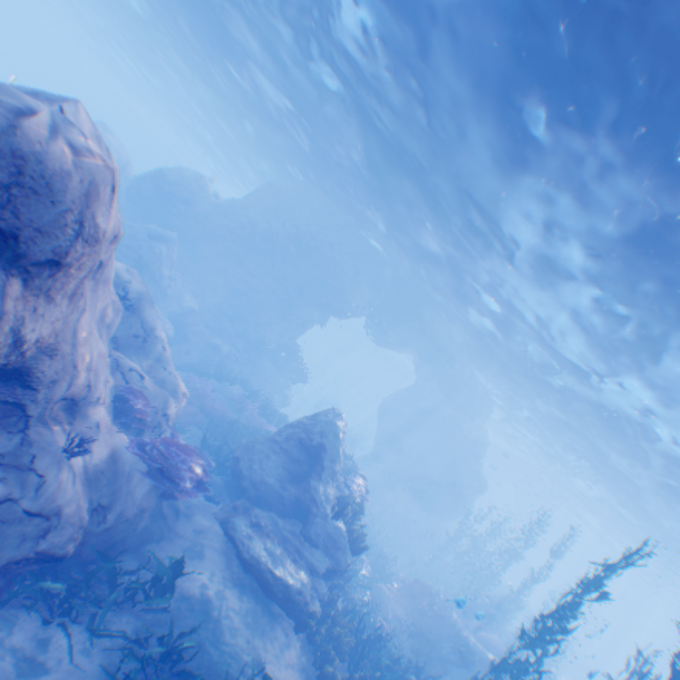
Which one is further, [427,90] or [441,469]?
[441,469]

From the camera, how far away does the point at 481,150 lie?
14281 mm

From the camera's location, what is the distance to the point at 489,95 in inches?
486

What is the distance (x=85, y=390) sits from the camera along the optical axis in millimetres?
8480

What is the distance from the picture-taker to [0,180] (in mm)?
5334

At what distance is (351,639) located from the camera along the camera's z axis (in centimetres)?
1134

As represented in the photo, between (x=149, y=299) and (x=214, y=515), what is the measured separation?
6163mm

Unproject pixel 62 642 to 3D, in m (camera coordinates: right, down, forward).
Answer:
(-4.35, 4.75, 7.26)

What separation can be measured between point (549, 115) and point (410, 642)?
54.8 ft

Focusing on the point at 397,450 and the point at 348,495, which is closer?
the point at 348,495

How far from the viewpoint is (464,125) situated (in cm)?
1403

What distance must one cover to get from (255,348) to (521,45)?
2178cm

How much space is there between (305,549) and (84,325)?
24.7 ft

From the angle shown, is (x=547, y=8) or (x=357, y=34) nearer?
(x=547, y=8)

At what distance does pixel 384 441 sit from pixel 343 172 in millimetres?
21167

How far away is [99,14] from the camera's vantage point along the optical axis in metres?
38.7

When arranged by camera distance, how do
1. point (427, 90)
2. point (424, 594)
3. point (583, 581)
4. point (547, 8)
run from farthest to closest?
point (424, 594)
point (427, 90)
point (583, 581)
point (547, 8)

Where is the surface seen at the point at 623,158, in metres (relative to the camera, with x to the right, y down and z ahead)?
(5.78, -3.62, 10.57)

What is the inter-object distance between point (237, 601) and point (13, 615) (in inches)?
151

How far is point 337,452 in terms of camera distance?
562 inches

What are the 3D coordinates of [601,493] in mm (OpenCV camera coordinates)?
(19189, 11406, 35097)

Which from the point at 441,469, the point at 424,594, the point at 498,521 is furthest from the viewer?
the point at 441,469

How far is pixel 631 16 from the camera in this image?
8.37 metres
